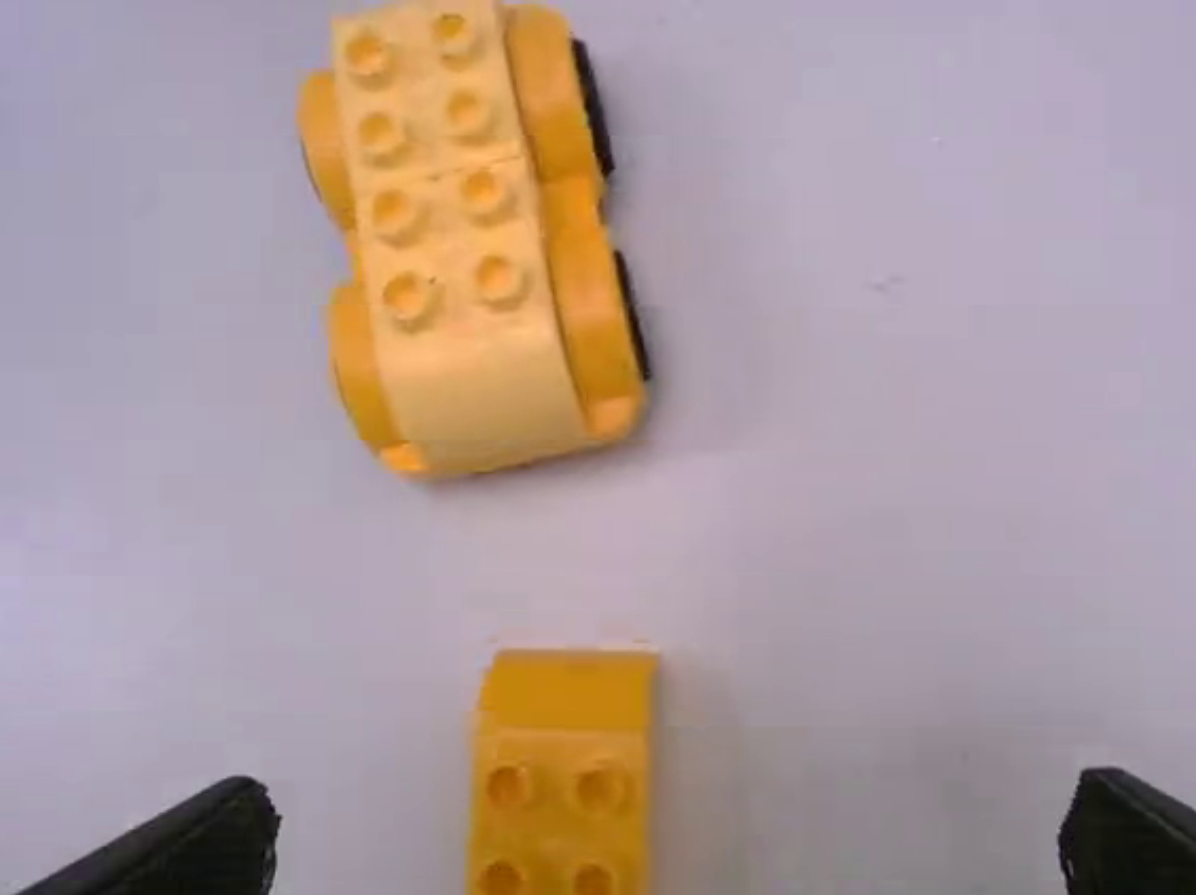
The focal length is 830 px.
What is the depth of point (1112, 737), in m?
0.16
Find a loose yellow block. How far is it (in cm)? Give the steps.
Location: (564, 849)
Endpoints: (469, 815), (651, 820)
Apparent size = √((651 − 469)² + (820 − 815)²) = 182 px
True size ≈ 3.2 cm
Depth = focal length × true size ÷ apparent size = 830 × 3.2 ÷ 182 = 14.6 cm
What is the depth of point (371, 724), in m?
0.17
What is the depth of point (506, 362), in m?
0.14
